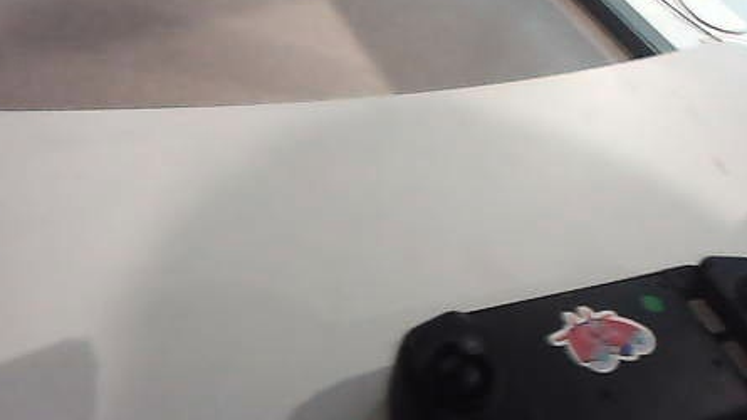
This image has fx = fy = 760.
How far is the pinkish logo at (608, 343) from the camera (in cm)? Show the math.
Actual size ≈ 3.7 cm
Edge pixels: (564, 324), (639, 357)
Size in pixels = √((639 - 564)² + (357 - 324)²) = 82 px
Depth = focal length · actual size / size in pixels = 760 · 3.7 / 82 = 34.3 cm
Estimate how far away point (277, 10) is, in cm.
170.8
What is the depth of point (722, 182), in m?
0.498
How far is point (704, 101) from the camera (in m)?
0.561
